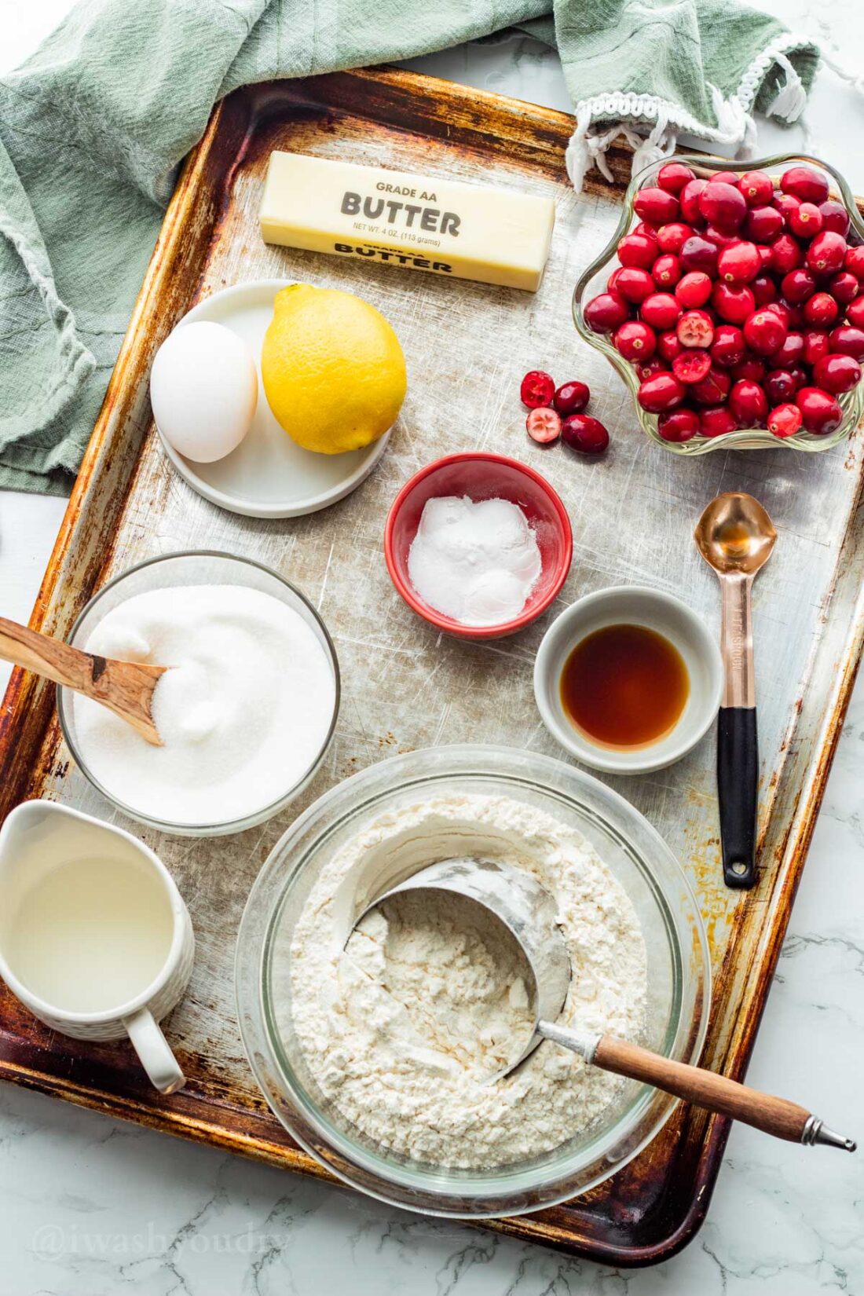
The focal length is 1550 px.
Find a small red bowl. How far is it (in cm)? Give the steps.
Position in the image: (477, 488)
Edge pixels: (391, 507), (572, 552)
Span in the image = sqrt((572 - 391)^2 + (552 - 507)^2) = 187 px
Actual span ≈ 7.7 cm
Depth = focal length * actual span / span in the image = 1550 * 7.7 / 187 = 63.8 cm
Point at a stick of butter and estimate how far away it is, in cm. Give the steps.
Position in the image: (407, 221)
Edge pixels: (265, 195), (547, 247)
Span in the image = sqrt((547 - 265)^2 + (247 - 195)^2) = 287 px
Actual span ≈ 12.2 cm
Depth = focal length * actual span / span in the image = 1550 * 12.2 / 287 = 65.9 cm
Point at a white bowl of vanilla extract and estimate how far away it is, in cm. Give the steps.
Position in the image: (628, 679)
Edge pixels: (543, 721), (714, 639)
Span in the image = sqrt((714 - 543)^2 + (721 - 639)^2) = 190 px
Actual span ≈ 7.9 cm
Depth = focal length * actual span / span in the image = 1550 * 7.9 / 190 = 64.4 cm
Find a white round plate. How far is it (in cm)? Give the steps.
Position in the image: (265, 442)
Edge pixels: (225, 289), (291, 514)
Span in the image = sqrt((291 - 225)^2 + (514 - 289)^2) = 234 px
Actual span ≈ 10.0 cm
Depth = focal length * actual span / span in the image = 1550 * 10.0 / 234 = 66.2 cm
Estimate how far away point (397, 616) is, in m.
0.652
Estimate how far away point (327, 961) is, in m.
0.600
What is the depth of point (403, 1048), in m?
0.583
